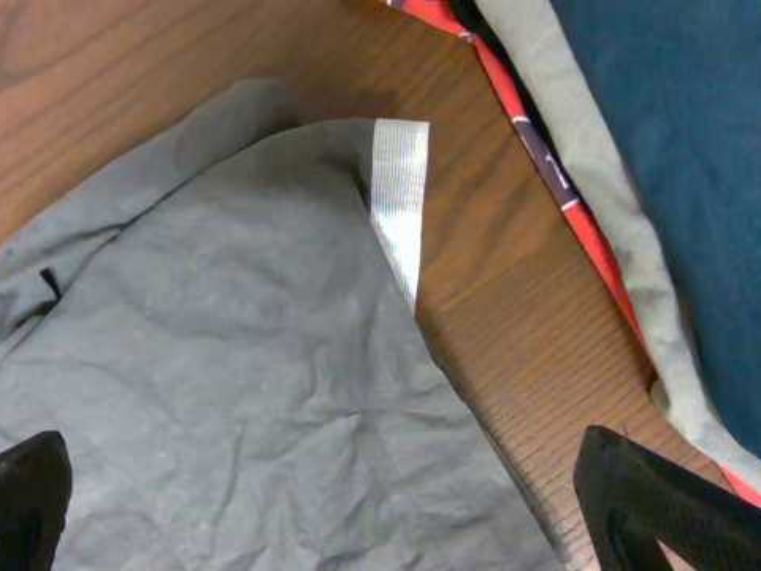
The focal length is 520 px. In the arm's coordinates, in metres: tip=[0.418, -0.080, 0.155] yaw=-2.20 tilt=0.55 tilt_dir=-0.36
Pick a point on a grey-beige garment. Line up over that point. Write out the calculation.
Grey-beige garment: at (216, 354)
Going straight down, the gripper lands at: (370, 387)
Error right in the image ≈ -0.076 m
Error up in the image ≈ 0.015 m
Image right, in the arm's axes = (cos(yaw), sin(yaw)) = (cos(-2.20), sin(-2.20)) = (-0.589, -0.808)
Image up, in the arm's axes = (-sin(yaw), cos(yaw)) = (0.808, -0.589)
Move = error right · image right + error up · image up = -0.076 · (-0.589, -0.808) + 0.015 · (0.808, -0.589) = (0.057, 0.053) m
New position = tip + move = (0.418, -0.080) + (0.057, 0.053) = (0.475, -0.027) m
Distance to move = √(0.057² + 0.053²) = 0.078 m
Lined up before the move (within 0.02 m)? 0.078 ≥ 0.02, so no
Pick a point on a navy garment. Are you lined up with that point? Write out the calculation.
Navy garment: at (706, 70)
Going straight down, the gripper lands at: (370, 387)
Error right in the image ≈ 0.128 m
Error up in the image ≈ 0.124 m
Image right, in the arm's axes = (cos(yaw), sin(yaw)) = (cos(-2.20), sin(-2.20)) = (-0.589, -0.808)
Image up, in the arm's axes = (-sin(yaw), cos(yaw)) = (0.808, -0.589)
Move = error right · image right + error up · image up = 0.128 · (-0.589, -0.808) + 0.124 · (0.808, -0.589) = (0.025, -0.176) m
New position = tip + move = (0.418, -0.080) + (0.025, -0.176) = (0.443, -0.256) m
Distance to move = √(0.025² + (-0.176)²) = 0.178 m
Lined up (within 0.02 m)? 0.178 ≥ 0.02, so no
